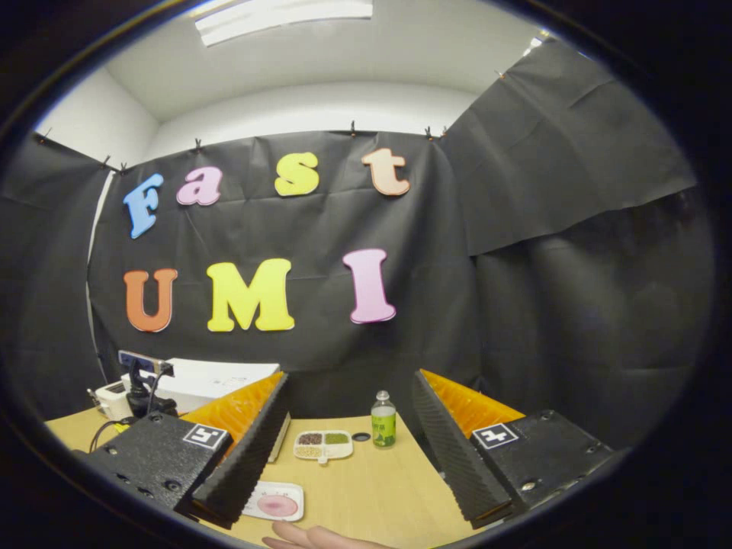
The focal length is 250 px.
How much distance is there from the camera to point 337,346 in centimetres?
82.5

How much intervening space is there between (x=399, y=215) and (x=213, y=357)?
0.971m

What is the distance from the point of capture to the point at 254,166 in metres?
0.895

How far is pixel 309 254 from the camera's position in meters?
0.886

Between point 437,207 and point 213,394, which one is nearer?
point 213,394

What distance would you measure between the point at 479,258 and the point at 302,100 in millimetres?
1567

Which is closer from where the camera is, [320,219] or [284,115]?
[320,219]

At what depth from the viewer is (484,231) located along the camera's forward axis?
0.831 meters

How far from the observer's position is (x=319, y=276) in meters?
0.874

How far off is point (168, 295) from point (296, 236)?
1.979 feet

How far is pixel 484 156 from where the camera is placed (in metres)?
0.774

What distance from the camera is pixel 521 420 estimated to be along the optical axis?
0.068 m

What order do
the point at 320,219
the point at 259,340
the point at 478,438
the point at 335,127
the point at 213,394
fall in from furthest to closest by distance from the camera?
the point at 335,127
the point at 320,219
the point at 259,340
the point at 213,394
the point at 478,438

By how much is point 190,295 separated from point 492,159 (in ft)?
4.260

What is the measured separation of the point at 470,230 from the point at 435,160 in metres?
0.431

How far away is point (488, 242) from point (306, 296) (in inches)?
27.92

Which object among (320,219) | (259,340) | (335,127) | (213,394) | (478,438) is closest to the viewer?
(478,438)

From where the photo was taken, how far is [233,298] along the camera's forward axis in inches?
32.00

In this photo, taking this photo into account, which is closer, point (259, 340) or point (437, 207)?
point (259, 340)

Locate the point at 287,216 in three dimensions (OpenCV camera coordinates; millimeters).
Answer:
(-305, -261, 889)

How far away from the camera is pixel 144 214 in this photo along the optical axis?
0.731 metres

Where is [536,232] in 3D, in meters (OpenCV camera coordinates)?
(0.516, -0.145, 0.592)

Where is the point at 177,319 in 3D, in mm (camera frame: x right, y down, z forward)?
(-738, 198, 731)
